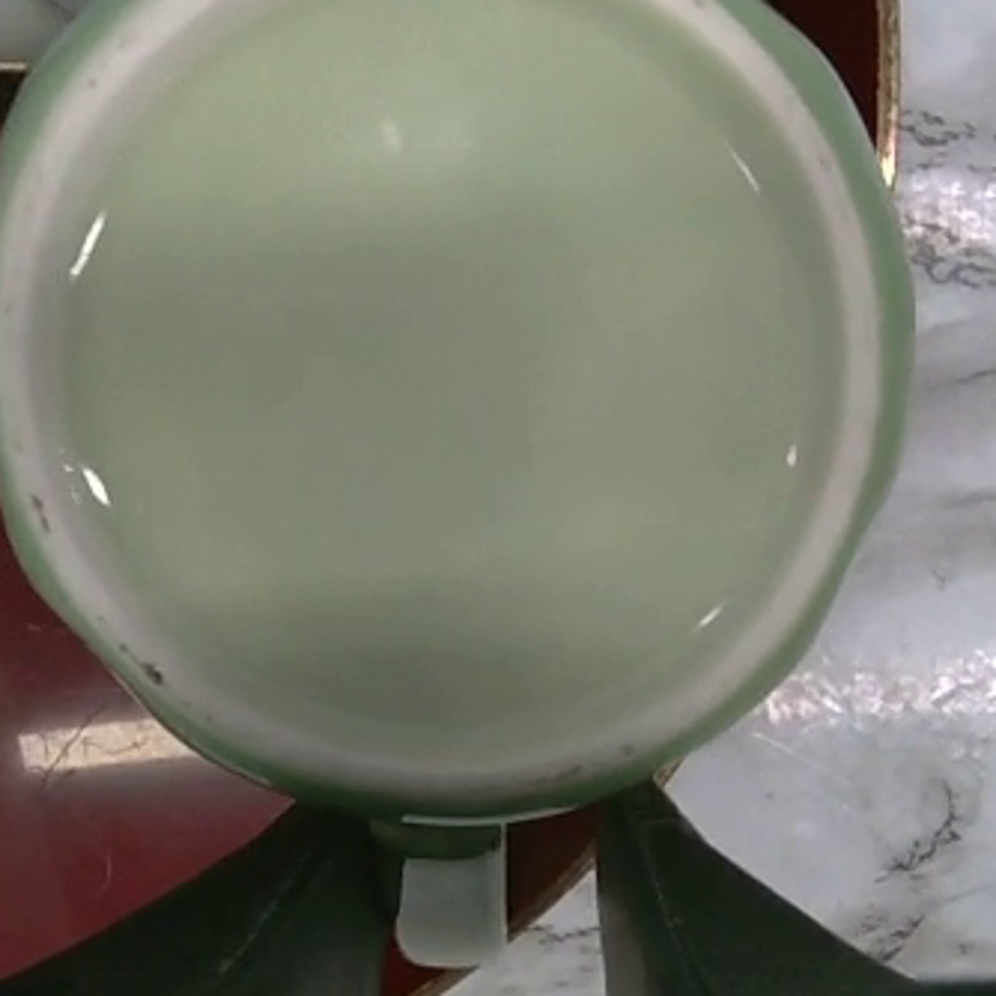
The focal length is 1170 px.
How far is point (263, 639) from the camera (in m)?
0.098
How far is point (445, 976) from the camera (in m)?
0.178
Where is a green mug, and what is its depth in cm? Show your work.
Location: (436, 314)
Edges: (110, 663), (765, 7)
Apparent size = sqrt((765 - 110)^2 + (663 - 7)^2) = 927 px
Physical size: about 7.4 cm
Depth = focal length * physical size / apparent size = 1170 * 7.4 / 927 = 9.3 cm
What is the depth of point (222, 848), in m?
0.197
